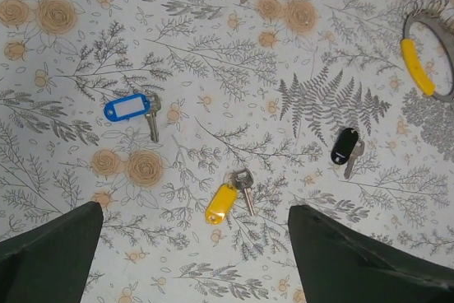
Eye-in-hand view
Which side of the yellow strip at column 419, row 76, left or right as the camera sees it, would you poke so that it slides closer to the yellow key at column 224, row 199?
right

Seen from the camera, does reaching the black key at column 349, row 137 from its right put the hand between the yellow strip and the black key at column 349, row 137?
yes

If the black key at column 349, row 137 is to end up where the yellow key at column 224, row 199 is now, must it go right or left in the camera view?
left

